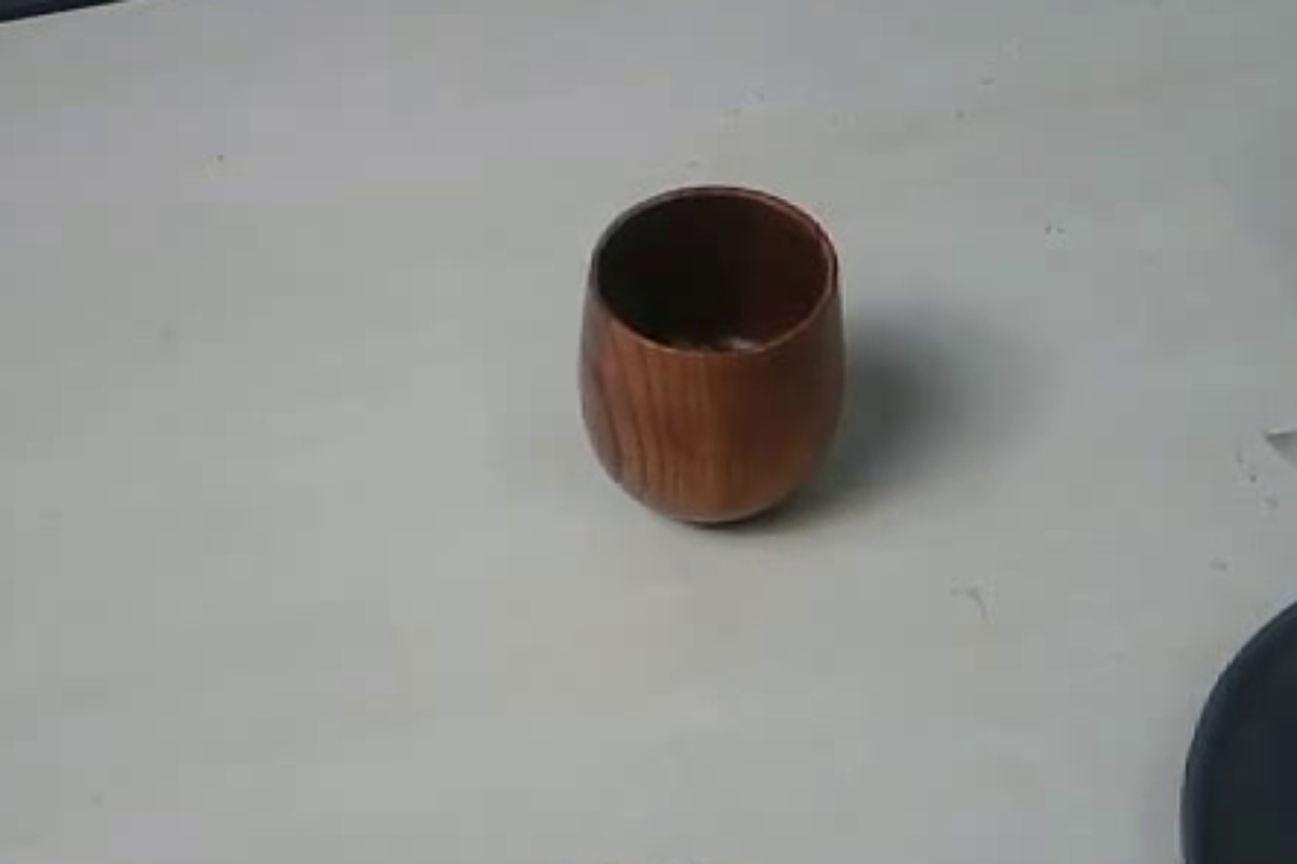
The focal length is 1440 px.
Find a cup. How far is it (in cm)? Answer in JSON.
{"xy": [707, 364], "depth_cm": 36.1}
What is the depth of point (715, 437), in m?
0.38
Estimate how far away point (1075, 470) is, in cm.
43.9
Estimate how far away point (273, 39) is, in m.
0.57
